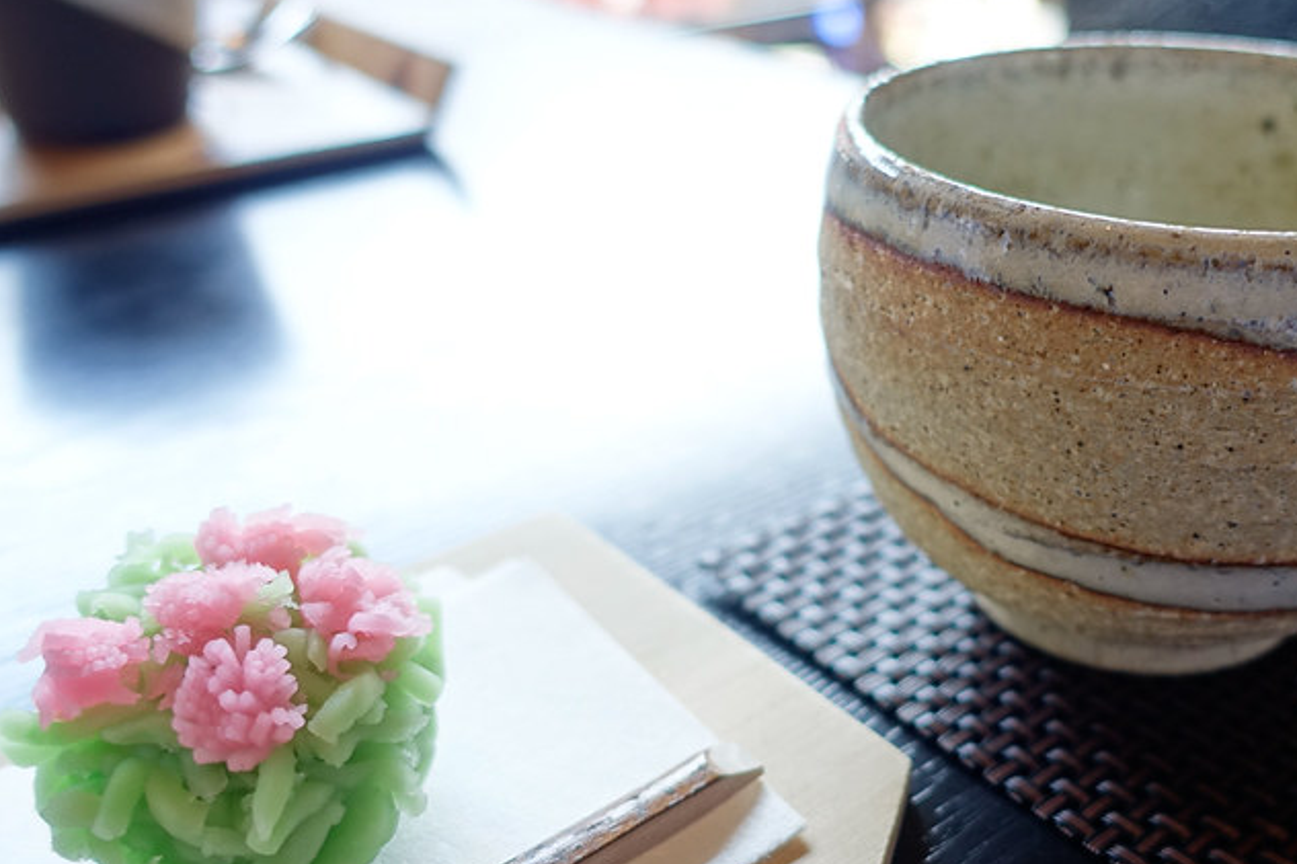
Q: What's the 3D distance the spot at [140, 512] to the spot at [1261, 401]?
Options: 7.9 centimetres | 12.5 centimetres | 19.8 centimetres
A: 19.8 centimetres
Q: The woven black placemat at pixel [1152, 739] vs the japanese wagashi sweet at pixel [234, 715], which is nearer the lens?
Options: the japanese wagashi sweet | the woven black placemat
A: the japanese wagashi sweet
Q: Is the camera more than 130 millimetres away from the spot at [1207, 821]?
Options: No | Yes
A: Yes
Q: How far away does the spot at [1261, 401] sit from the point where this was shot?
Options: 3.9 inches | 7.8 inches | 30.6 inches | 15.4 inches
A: 7.8 inches
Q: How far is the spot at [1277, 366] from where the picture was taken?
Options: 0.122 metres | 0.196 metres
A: 0.196 metres
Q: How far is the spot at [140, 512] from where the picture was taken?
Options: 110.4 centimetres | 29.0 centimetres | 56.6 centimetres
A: 29.0 centimetres
